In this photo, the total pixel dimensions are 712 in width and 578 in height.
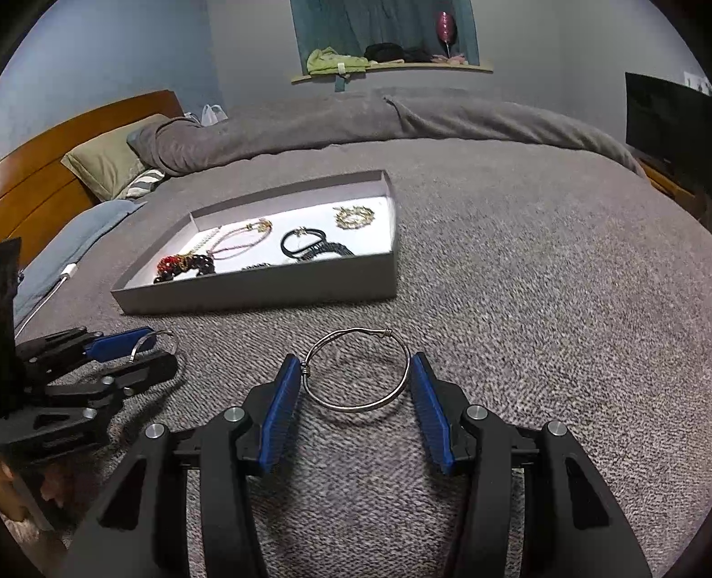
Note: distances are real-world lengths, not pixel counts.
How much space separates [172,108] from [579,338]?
2.098m

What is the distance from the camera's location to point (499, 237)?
8.80 inches

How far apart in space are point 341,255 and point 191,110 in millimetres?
2147

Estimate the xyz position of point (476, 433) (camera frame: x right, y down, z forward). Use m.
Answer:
(0.036, 0.042, 0.068)

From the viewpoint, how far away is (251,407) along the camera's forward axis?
8.3 cm

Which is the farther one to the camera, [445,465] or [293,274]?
[293,274]

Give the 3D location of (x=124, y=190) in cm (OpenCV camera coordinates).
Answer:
(-93.8, -40.9, 78.8)

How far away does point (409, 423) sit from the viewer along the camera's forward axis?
11.0 cm

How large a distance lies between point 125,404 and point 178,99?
2.144 meters

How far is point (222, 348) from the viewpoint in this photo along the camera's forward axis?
17.3 centimetres

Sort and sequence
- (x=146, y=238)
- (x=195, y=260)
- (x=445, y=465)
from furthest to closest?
(x=146, y=238) → (x=195, y=260) → (x=445, y=465)

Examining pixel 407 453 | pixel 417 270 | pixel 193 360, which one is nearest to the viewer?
pixel 407 453

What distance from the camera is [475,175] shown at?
0.368 meters

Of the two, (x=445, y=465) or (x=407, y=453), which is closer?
(x=445, y=465)

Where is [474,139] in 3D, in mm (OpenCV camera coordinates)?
(309, -390, 603)

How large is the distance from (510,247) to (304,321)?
175 mm

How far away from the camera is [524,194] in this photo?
0.969ft

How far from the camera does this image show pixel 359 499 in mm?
87

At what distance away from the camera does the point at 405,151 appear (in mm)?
530

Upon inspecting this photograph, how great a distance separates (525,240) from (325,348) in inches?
7.63

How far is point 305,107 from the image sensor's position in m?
1.035

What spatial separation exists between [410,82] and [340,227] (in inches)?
85.67

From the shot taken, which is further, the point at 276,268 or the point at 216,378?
the point at 276,268
